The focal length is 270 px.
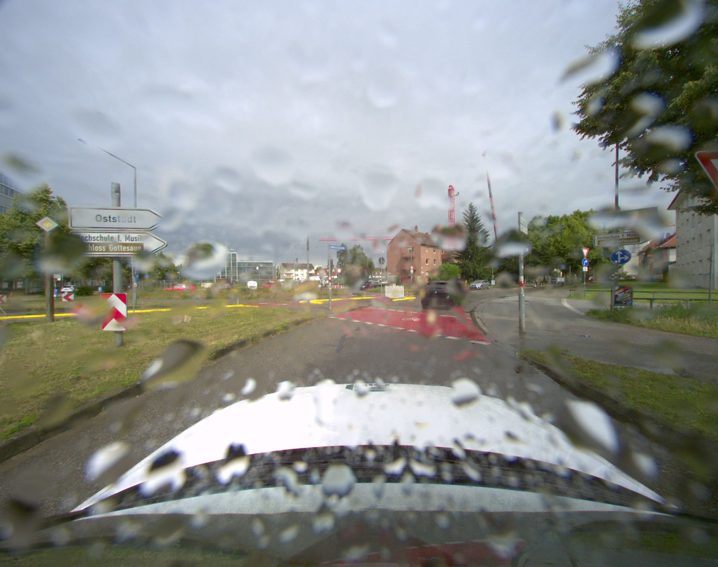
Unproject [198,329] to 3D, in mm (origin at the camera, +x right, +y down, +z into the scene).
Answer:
(-4785, 1352, 7750)

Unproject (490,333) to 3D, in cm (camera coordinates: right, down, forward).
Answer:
(369, 147, 779)

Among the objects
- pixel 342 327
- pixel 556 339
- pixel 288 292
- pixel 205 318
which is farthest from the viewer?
pixel 288 292

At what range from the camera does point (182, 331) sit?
24.4ft

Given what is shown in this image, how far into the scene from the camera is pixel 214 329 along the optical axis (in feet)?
25.0

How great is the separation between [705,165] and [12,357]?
10.2 meters

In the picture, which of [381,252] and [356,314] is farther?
[381,252]

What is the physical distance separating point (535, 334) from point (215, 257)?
839cm

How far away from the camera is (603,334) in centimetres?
716

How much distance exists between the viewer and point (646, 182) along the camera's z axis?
3035 mm

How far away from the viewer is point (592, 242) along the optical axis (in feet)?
36.3

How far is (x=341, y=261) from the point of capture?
31275 millimetres

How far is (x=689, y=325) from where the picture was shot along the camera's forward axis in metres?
7.47

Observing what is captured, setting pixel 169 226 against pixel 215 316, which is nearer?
pixel 169 226

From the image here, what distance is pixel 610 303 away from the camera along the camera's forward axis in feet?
34.1

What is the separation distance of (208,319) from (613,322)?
14.2 m

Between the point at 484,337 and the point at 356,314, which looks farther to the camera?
the point at 356,314

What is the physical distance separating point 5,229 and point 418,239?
197 feet

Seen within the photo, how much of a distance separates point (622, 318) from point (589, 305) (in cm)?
668

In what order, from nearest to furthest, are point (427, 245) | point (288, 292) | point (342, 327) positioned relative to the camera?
point (342, 327) < point (288, 292) < point (427, 245)

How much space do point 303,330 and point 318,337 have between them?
132cm

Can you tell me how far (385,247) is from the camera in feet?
212

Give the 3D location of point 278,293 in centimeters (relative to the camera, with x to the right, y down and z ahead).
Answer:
(-832, 113, 2606)
